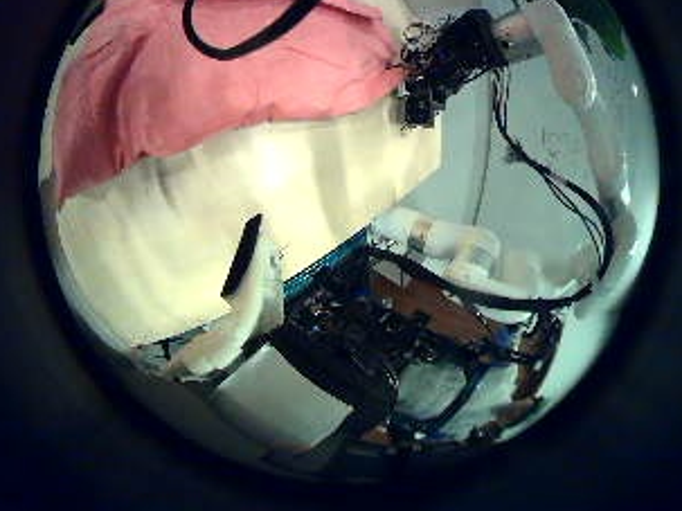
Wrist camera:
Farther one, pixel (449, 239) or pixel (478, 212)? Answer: Pixel (478, 212).
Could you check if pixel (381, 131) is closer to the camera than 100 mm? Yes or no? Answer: No.
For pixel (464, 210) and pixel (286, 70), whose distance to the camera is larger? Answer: Pixel (464, 210).
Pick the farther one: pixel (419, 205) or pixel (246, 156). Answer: Pixel (419, 205).
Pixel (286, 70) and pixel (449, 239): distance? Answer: 414 mm.
